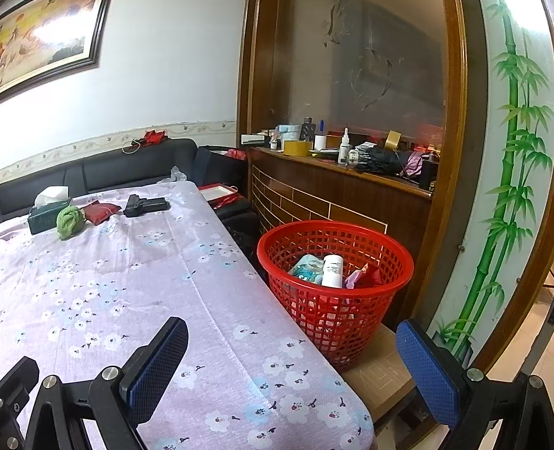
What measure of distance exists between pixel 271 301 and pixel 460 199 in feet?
1.523

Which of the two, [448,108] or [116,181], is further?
[116,181]

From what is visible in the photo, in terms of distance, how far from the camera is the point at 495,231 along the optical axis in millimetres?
429

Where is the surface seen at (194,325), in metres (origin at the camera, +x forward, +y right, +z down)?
(0.236, -0.086, 0.102)

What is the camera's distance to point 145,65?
1.392m

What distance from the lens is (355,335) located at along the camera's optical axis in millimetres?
284

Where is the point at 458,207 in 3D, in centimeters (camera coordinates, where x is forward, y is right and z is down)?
(45.0, 39.6, -4.8)

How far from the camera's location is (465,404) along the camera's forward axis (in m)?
0.044

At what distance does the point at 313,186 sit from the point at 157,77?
61.17 inches

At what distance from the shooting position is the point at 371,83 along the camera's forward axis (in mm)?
716

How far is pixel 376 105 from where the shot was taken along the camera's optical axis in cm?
72.1

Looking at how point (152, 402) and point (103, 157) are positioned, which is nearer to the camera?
point (152, 402)

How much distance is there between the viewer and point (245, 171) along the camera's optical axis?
1.511 m

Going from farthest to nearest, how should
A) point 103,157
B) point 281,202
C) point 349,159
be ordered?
point 103,157, point 281,202, point 349,159

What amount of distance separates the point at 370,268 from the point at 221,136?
1.779 m

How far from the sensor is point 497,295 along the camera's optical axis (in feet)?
1.386

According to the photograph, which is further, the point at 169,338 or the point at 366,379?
the point at 366,379

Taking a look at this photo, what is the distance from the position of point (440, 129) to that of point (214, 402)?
2.396ft

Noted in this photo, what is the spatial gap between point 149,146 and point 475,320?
189.7 centimetres

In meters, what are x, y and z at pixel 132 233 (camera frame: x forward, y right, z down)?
(0.449, -0.290, 0.010)

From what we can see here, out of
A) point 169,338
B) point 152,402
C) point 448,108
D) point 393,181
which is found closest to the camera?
point 152,402

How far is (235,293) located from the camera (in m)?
0.288

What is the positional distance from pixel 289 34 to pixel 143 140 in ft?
3.867
